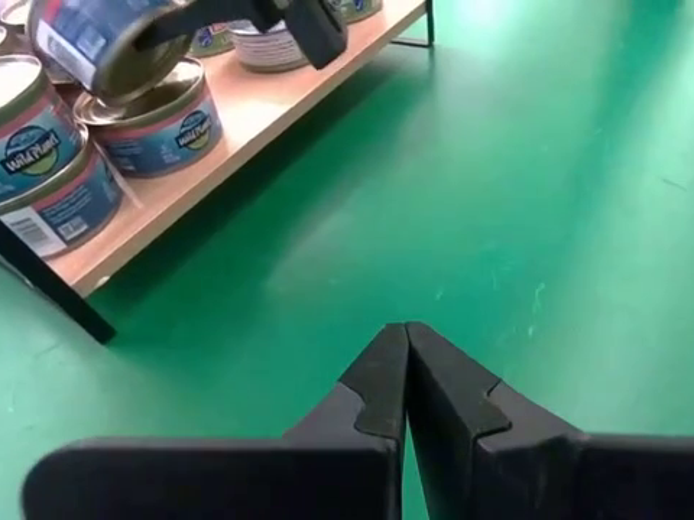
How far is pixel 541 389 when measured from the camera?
20.9 cm

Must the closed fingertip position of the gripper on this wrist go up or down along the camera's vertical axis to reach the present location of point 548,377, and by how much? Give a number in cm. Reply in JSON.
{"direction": "down", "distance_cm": 3.5}

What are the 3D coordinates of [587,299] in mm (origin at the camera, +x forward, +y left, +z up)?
(236, -125, -21)

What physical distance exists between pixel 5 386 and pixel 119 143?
15.7cm

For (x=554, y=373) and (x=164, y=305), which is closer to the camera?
(x=554, y=373)

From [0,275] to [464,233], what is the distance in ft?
1.080

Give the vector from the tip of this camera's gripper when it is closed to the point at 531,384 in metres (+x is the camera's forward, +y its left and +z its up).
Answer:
(0.103, -0.071, -0.038)

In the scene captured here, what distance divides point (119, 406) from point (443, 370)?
22.7cm

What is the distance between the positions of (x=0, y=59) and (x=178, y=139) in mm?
98

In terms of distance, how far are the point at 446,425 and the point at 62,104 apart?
10.70 inches

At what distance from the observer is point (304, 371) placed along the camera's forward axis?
0.241m

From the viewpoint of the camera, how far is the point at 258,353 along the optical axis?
0.255m

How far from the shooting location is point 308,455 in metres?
0.034

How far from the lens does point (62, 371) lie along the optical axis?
0.273m

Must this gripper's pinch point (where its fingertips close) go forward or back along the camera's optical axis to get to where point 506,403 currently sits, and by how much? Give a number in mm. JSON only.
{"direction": "back", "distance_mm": 44}

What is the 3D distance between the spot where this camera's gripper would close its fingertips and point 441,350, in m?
0.022

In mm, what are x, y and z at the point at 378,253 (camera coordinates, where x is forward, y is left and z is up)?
(288, -19, 4)

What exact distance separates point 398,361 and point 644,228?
0.243m

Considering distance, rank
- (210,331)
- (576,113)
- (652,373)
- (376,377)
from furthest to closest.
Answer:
(576,113) > (210,331) > (652,373) > (376,377)

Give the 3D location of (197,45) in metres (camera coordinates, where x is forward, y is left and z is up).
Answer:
(0.423, 0.133, 0.192)

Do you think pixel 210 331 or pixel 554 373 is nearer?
pixel 554 373

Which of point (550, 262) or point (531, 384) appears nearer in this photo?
point (531, 384)

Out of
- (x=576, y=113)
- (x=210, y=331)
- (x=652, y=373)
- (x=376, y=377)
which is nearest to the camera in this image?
(x=376, y=377)

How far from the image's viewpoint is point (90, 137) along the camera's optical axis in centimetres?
27.7

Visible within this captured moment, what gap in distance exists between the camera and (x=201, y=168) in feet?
1.012

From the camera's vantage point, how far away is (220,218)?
341 millimetres

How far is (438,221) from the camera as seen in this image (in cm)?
29.6
